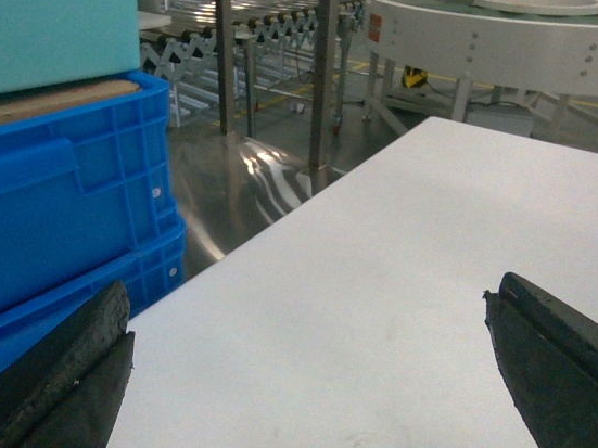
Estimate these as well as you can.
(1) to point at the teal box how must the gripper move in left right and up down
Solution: Left by 221mm, then up by 11mm.
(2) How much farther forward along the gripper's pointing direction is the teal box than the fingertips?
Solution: 324mm.
